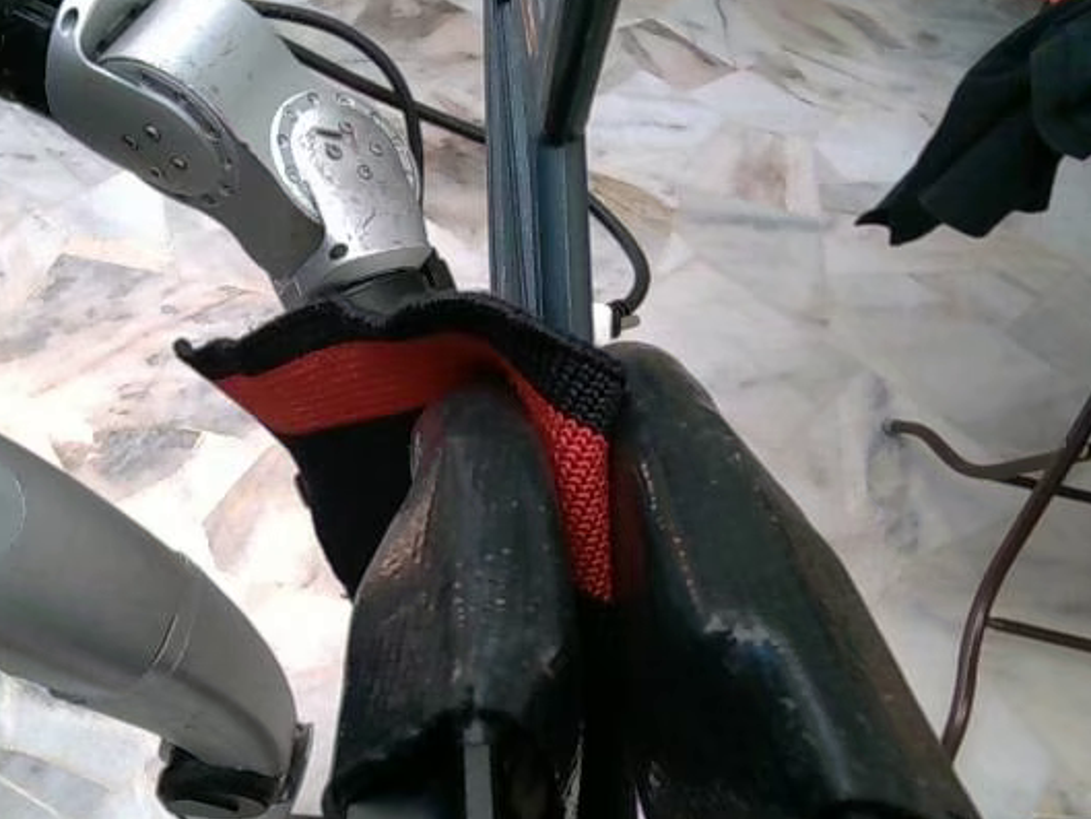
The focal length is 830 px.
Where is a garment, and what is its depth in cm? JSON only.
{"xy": [1050, 93], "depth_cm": 71.2}
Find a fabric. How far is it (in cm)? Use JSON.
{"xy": [339, 378], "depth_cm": 10.0}
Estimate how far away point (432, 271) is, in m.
0.295
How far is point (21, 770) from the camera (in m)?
0.874
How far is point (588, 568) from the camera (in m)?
0.068
